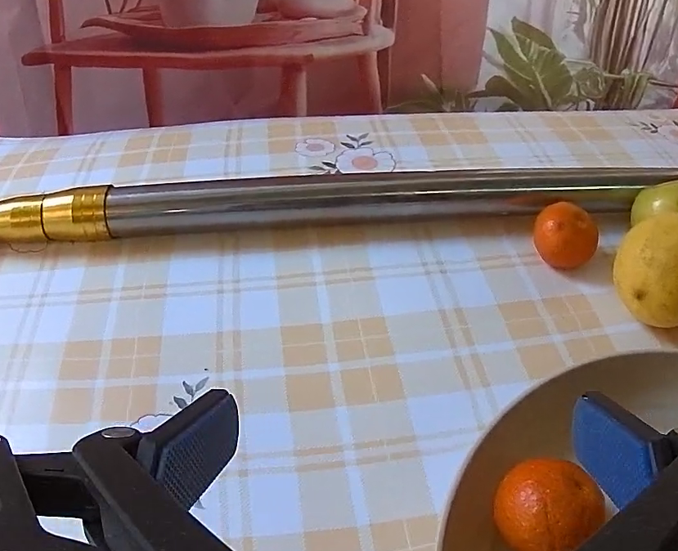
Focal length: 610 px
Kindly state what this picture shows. The picture shows a gripper above a table covered with a checked cloth, on which there are fruits, a round dish and a long metallic tube, with a picture of a chair and plants behind.
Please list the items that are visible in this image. Visible are a metallic tube with a gold-coloured end, several fruits, a pale round dish, a checked tablecloth, a printed backdrop and dark gripper fingers.
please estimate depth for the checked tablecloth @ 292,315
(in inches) 11.4in
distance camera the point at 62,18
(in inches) 25.4in
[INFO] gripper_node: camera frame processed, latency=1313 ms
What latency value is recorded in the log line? 1313 ms
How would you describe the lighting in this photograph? The scene is lit fairly brightly and evenly, with soft shadows.
